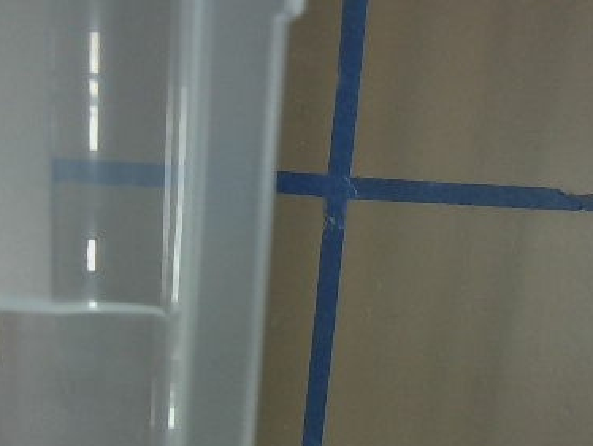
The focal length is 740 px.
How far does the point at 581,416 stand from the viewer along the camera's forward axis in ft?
1.225

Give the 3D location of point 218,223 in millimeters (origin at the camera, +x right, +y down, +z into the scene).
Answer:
(-34, 0, 325)

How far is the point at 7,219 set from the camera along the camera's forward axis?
1.034 ft

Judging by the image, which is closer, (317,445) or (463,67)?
(463,67)

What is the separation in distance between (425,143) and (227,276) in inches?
4.17

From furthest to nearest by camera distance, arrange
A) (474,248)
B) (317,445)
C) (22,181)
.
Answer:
(317,445), (474,248), (22,181)

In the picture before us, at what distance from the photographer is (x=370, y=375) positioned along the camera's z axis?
0.354m

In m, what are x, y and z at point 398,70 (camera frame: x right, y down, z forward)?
(0.043, -0.064, 0.313)

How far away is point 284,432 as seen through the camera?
14.11 inches

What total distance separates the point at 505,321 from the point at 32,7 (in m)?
0.249

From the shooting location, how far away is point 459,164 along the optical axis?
32.7 cm

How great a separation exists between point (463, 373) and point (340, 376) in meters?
0.062

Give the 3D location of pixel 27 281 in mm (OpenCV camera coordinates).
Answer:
(-116, 26, 323)

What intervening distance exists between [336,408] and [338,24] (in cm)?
18.0

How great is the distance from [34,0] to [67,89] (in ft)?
0.115

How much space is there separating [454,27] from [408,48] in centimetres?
2.1

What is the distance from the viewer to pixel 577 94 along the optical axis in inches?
12.73

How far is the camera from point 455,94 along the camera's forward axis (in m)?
0.318

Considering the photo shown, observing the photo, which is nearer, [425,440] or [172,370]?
[172,370]

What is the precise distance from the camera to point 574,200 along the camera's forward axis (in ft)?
1.108

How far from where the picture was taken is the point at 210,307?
33.5 cm

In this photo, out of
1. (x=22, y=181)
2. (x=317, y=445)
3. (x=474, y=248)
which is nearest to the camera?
(x=22, y=181)
